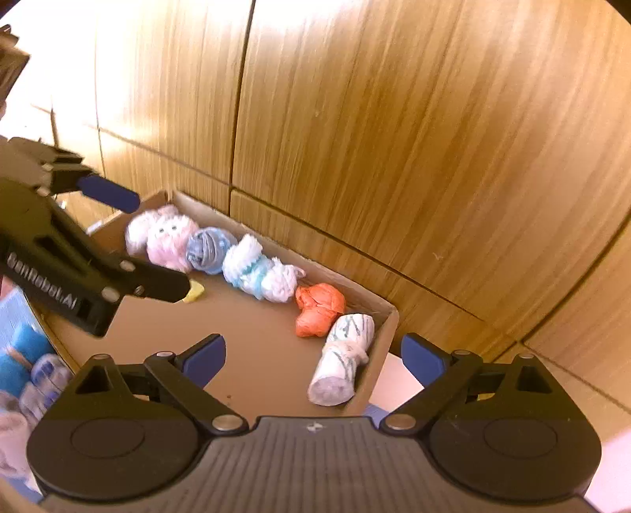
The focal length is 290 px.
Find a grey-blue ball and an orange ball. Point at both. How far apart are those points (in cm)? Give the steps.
Grey-blue ball: at (206, 248), depth ≈ 27.5 cm
Orange ball: at (317, 307), depth ≈ 27.6 cm
Difference across the image ≈ 12.3 cm
Depth difference = 27.6 - 27.5 = 0.1 cm
Distance = √(difference across the image² + depth difference²) = √(12.3² + 0.1²) = 12.3 cm
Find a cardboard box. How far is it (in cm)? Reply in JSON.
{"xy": [253, 339], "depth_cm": 26.7}
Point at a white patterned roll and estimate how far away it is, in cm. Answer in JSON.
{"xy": [342, 358], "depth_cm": 23.2}
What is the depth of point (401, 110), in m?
0.175
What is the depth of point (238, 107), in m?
0.236
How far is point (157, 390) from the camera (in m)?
0.068
